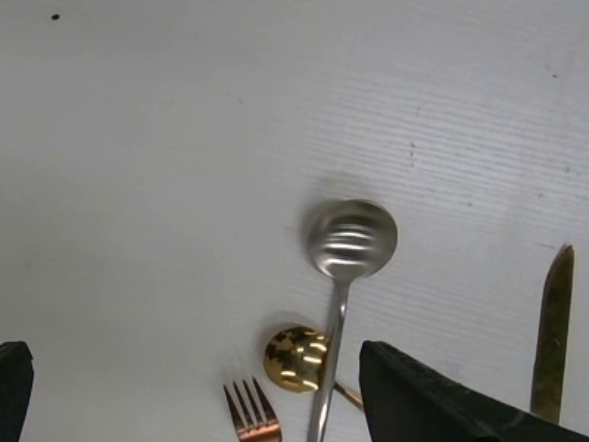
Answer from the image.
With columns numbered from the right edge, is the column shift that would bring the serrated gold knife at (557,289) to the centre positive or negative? Positive
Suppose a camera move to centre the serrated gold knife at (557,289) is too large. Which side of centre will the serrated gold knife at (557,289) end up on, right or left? Left
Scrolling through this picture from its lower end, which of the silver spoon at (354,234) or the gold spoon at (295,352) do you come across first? The gold spoon
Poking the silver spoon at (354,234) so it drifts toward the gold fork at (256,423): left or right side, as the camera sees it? Right
